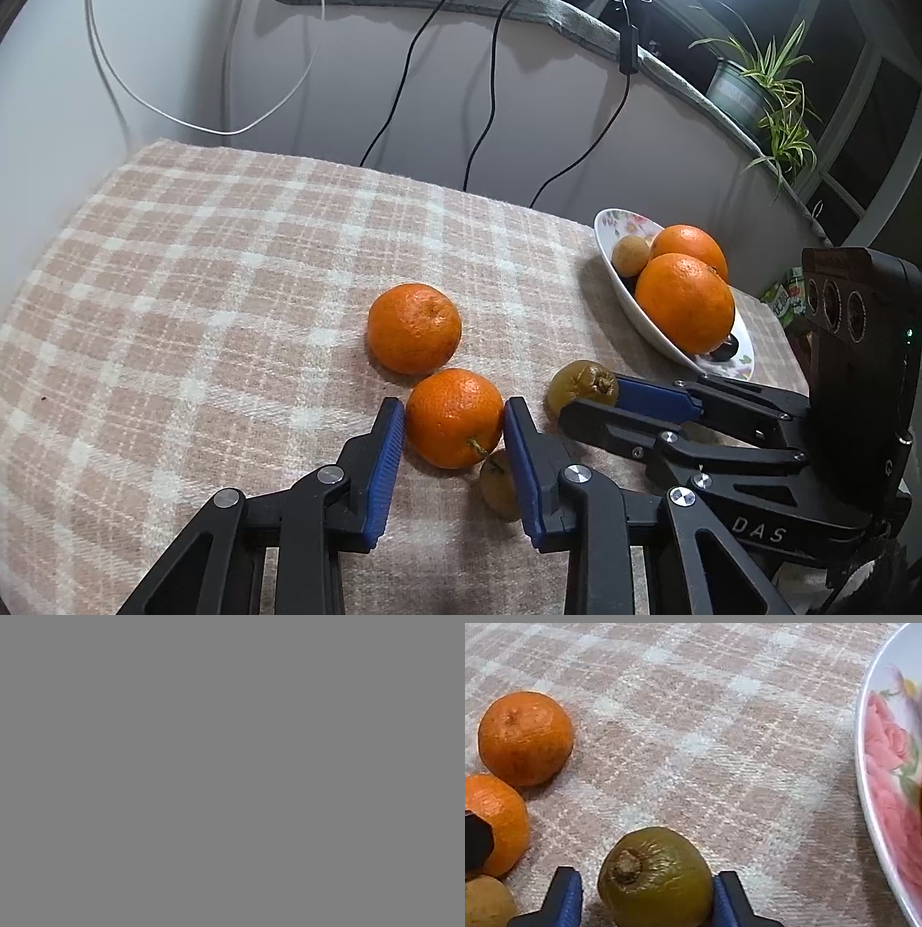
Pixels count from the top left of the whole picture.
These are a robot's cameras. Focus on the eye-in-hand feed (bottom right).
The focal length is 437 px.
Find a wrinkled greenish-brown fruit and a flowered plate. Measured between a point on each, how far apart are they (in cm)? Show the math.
Wrinkled greenish-brown fruit: at (655, 891), depth ≈ 10.7 cm
Flowered plate: at (886, 720), depth ≈ 11.5 cm
Difference in the image plane ≈ 8.3 cm
Depth difference = 11.5 - 10.7 = 0.8 cm
Straight-line distance = sqrt(difference in the image plane^2 + depth difference^2) = sqrt(8.3^2 + 0.8^2) = 8.3 cm
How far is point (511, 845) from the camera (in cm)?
14.4
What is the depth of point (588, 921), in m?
0.133
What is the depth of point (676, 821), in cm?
14.7
